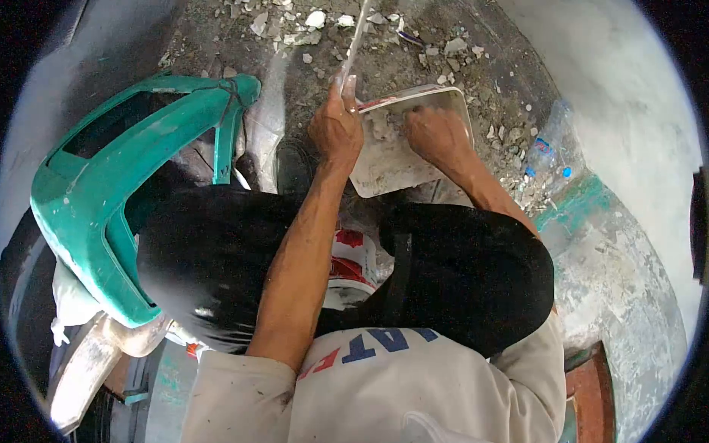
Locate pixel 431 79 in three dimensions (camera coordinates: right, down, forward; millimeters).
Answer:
(160, -297, 403)

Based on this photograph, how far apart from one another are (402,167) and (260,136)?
341 mm

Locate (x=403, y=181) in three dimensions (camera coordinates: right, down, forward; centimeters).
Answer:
(9.6, -7.8, 44.8)

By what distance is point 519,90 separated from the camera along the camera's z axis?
0.38m

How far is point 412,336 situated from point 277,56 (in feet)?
1.76

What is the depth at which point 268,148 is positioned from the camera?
52.3cm

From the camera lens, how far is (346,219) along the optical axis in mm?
682

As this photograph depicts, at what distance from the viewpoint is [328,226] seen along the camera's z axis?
0.32 meters

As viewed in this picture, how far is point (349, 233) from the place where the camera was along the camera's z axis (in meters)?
0.68

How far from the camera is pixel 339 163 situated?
34.2 cm

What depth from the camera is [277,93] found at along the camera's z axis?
43.8cm

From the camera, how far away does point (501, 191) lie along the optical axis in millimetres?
289

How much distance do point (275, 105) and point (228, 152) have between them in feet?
0.49

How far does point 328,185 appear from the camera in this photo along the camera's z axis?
12.93 inches

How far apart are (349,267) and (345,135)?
0.35 metres

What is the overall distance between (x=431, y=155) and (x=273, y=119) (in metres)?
0.36

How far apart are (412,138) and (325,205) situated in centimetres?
17.2

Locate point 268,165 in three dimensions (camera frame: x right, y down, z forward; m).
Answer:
(-0.219, -0.142, 0.556)
